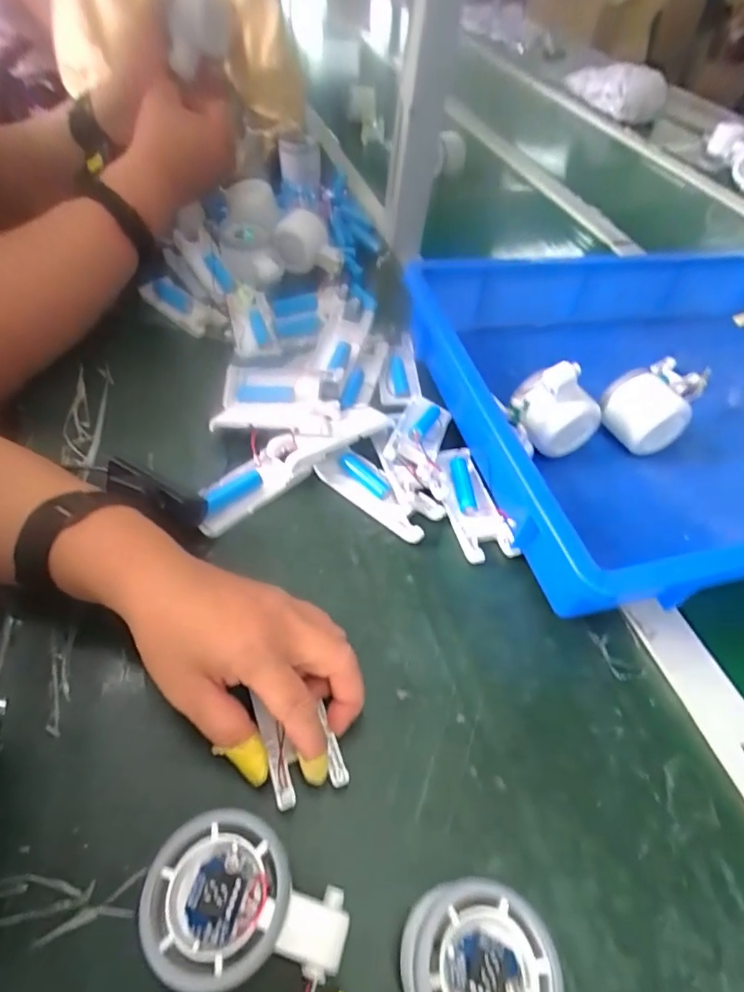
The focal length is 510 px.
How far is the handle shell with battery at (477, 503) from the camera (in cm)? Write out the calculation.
Edge pixels: (462, 448), (509, 558)
Real size ≈ 9.5 cm
Apparent size = √((509 − 462)² + (558 − 448)²) = 120 px
Depth = focal length × real size ÷ apparent size = 510 × 9.5 ÷ 120 = 40.4 cm
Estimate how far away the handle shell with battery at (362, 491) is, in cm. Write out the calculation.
Edge pixels: (323, 460), (424, 536)
Real size ≈ 10.1 cm
Apparent size = √((424 − 323)² + (536 − 460)²) = 126 px
Depth = focal length × real size ÷ apparent size = 510 × 10.1 ÷ 126 = 40.9 cm
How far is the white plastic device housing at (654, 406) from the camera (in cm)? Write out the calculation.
Edge pixels: (673, 358), (630, 453)
Real size ≈ 9.1 cm
Apparent size = √((673 − 630)² + (453 − 358)²) = 104 px
Depth = focal length × real size ÷ apparent size = 510 × 9.1 ÷ 104 = 44.6 cm
